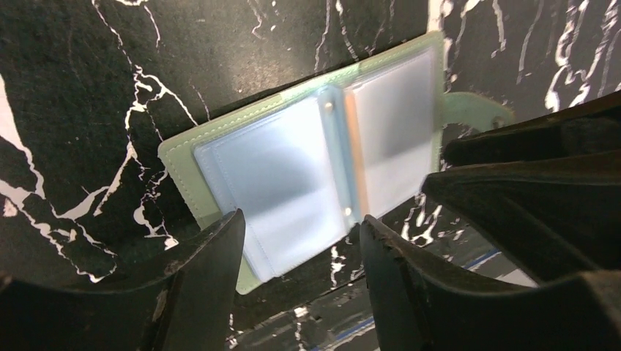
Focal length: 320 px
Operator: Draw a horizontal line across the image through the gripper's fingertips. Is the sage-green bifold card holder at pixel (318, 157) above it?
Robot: yes
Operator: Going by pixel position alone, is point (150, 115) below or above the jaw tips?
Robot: above
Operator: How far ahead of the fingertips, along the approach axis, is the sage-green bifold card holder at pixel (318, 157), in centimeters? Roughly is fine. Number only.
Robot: 4
